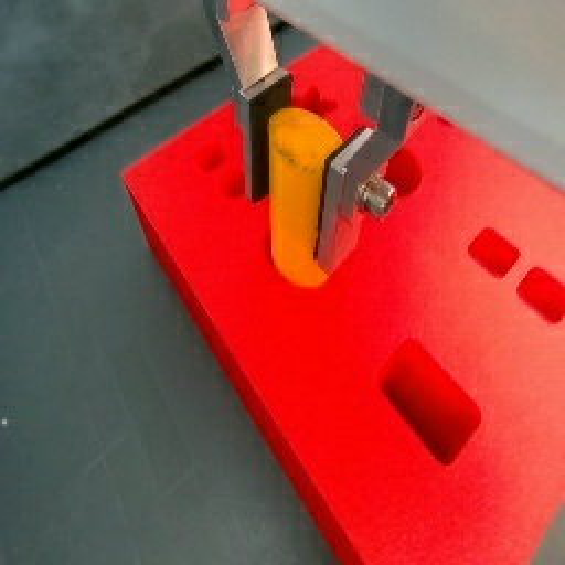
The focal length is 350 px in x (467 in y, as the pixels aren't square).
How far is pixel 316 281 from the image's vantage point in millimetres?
162

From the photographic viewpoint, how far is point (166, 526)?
16.8cm

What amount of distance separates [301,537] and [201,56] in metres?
0.334

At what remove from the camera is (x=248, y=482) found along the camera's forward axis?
6.88 inches

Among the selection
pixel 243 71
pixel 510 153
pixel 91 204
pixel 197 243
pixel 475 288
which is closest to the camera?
pixel 510 153

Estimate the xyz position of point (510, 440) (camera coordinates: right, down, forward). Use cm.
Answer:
(8.7, 4.3, 12.7)

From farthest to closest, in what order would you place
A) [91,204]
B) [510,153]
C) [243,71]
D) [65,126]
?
1. [65,126]
2. [91,204]
3. [243,71]
4. [510,153]

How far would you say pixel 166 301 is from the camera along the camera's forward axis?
9.02 inches

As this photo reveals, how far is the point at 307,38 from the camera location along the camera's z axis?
37.4cm

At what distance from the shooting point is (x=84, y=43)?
0.305 metres

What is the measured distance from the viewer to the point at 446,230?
17.4 centimetres

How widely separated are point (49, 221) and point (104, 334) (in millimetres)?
105

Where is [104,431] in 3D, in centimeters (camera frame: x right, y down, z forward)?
(-9.6, 6.1, 19.2)

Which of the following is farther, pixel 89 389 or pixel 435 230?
pixel 89 389

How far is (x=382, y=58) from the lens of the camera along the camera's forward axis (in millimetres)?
71

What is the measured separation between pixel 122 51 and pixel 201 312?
24.6 cm

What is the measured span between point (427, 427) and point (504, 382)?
0.130 feet

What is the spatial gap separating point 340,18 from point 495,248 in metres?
0.142

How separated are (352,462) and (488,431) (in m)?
0.053

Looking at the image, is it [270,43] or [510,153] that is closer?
[510,153]

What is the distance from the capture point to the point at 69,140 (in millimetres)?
305

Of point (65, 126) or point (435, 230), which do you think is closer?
point (435, 230)

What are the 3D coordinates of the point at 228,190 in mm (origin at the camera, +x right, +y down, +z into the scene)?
(-29, -43, 211)
